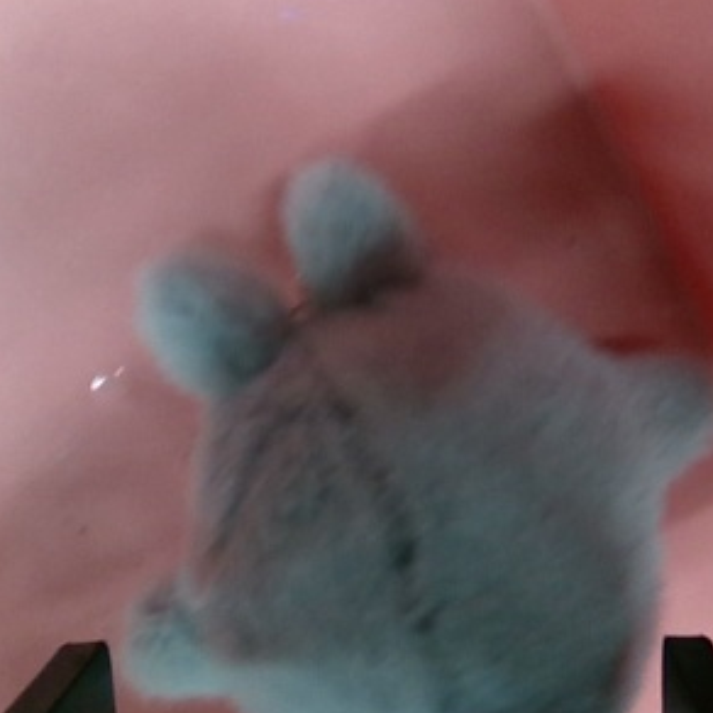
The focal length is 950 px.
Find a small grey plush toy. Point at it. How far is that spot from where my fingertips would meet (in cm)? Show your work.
Where the fingertips would meet: at (388, 655), depth: about 16.4 cm
Small grey plush toy: at (413, 589), depth: about 14.2 cm
Ahead = object depth - fingertip depth = 14.2 - 16.4 = -2.2 cm
Right of the fingertips: about 0.5 cm
Down from the fingertips: about -1.8 cm
Straight-line distance = sqrt(ahead^2 + right^2 + down^2) = sqrt((-2.2)^2 + 0.5^2 + (-1.8)^2) = 2.9 cm
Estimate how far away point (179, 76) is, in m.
0.172
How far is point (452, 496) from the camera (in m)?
0.146
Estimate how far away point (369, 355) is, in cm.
15.6
